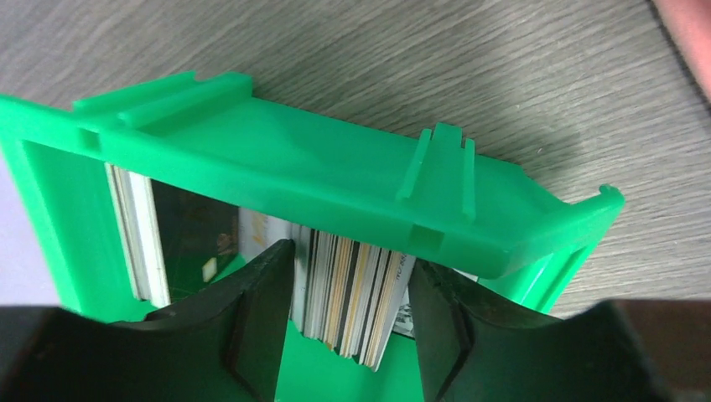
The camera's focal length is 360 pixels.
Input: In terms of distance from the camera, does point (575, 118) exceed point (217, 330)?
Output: Yes.
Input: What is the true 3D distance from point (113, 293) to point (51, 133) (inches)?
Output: 2.7
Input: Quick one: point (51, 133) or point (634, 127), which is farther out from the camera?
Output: point (634, 127)
